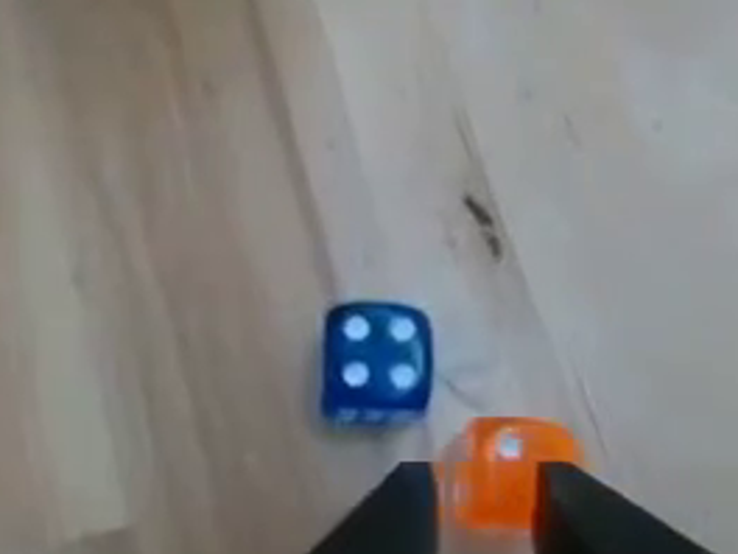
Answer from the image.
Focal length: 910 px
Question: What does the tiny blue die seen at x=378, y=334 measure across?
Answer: Approximately 1.4 cm.

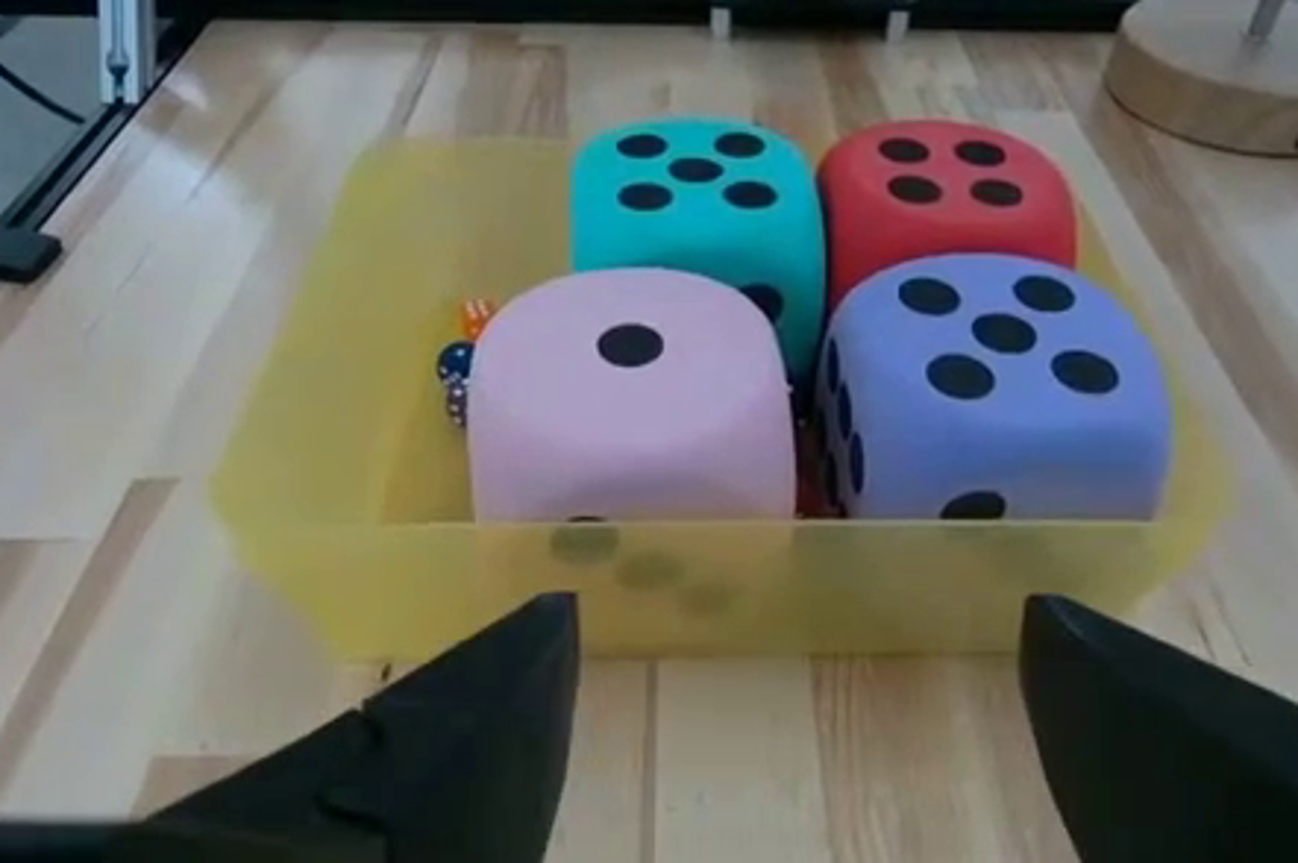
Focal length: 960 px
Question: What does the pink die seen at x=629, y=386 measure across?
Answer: Approximately 7.7 cm.

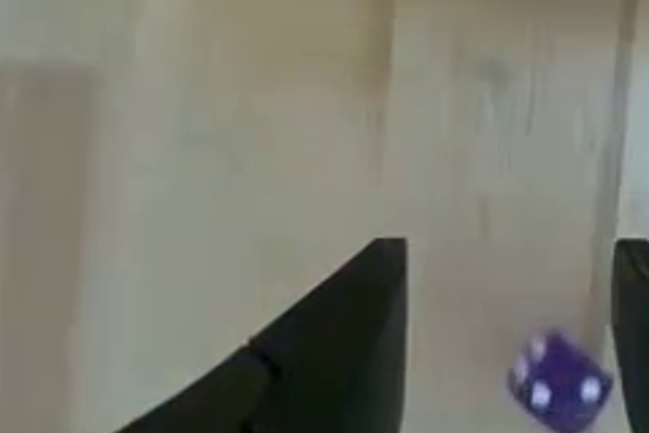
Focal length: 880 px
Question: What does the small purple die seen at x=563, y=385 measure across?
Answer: Approximately 1.5 cm.

